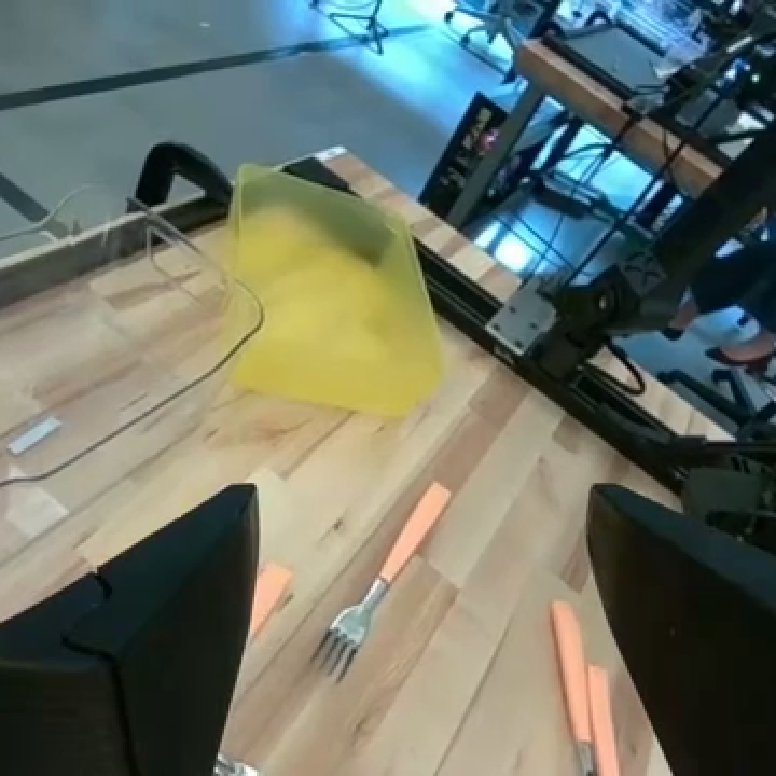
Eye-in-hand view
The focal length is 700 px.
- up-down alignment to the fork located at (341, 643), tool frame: 254 mm down
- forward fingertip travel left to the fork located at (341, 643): 278 mm
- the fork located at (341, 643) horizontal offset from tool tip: 24 mm to the left
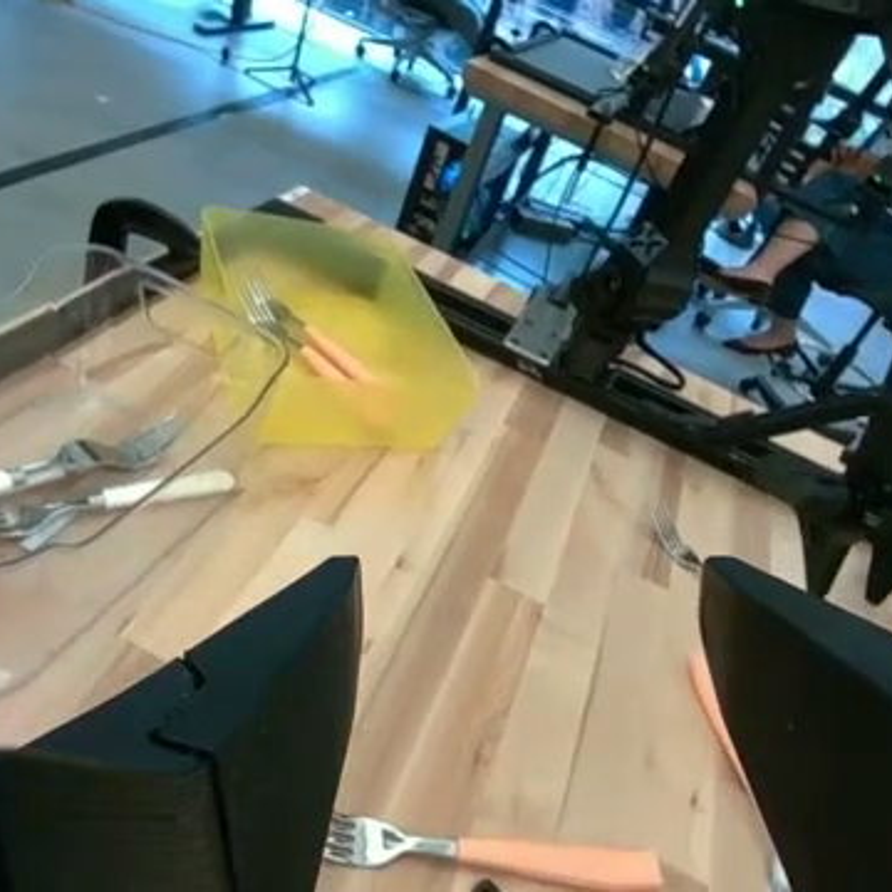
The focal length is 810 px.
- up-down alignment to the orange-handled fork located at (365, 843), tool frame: 251 mm down
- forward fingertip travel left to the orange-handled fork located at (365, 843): 200 mm
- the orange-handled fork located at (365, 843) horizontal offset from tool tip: 56 mm to the left
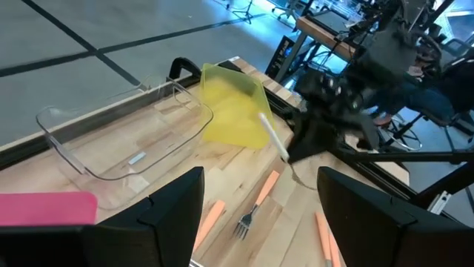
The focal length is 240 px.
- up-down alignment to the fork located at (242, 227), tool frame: 263 mm down
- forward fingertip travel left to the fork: 272 mm
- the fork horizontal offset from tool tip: 5 mm to the left
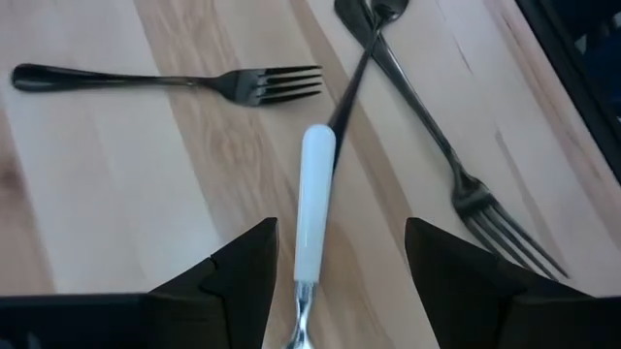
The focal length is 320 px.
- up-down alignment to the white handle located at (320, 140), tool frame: 15 mm up
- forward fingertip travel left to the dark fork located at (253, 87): 96 mm
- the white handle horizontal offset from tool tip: 7 mm to the left
